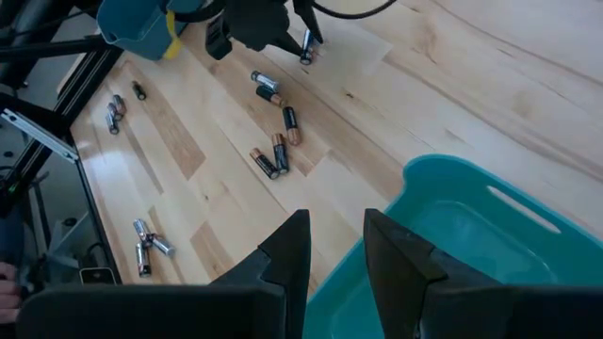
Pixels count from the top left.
### Please tell me the depth of point (565, 236) as seen from the camera. [mm] Answer in JSON.
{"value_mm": 183}

### distance from point (309, 233) to point (565, 236)? [mm] Answer in JSON.
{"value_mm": 182}

### How far is point (213, 85) from where the picture was taken? [mm] Answer in JSON.
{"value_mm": 476}

